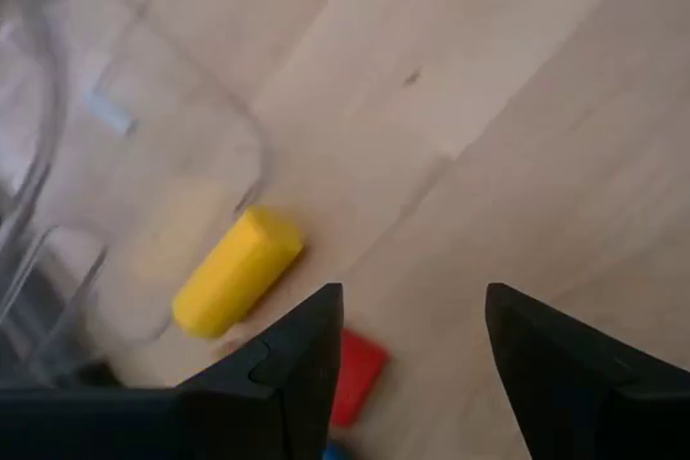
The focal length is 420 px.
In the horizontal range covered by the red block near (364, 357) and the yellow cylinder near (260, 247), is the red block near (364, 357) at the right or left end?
right
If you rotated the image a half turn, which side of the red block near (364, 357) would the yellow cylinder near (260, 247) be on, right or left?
right
